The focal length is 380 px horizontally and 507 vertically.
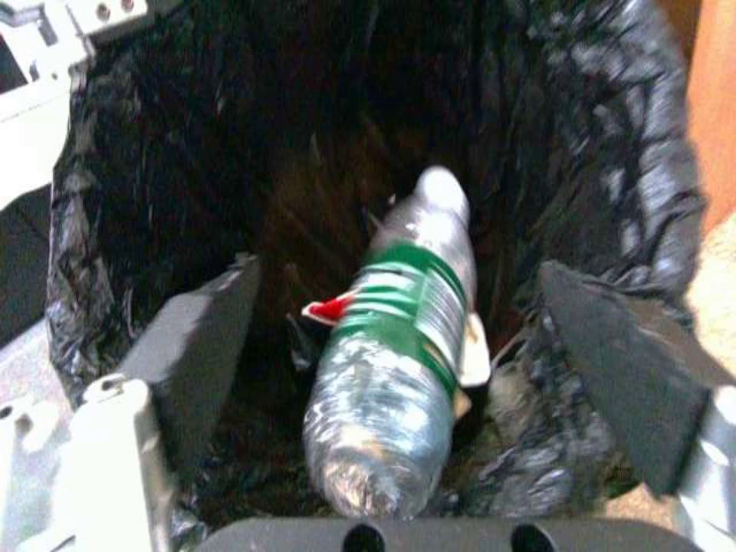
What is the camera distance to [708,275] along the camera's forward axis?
0.469 m

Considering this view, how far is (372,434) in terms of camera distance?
0.502ft

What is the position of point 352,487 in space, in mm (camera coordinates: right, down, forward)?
(-7, 62, 147)

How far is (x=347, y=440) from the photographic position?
0.152 m

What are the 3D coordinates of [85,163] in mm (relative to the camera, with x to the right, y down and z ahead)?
(-145, -44, 190)

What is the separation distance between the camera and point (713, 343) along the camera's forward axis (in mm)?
419

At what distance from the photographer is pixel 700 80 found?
371mm

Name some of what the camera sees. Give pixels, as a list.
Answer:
- clear plastic bottle (399, 352)
- red-and-white wrapper (330, 308)

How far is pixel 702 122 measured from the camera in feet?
1.311

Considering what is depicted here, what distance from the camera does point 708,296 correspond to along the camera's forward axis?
1.486 feet

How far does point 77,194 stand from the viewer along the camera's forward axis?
186 mm
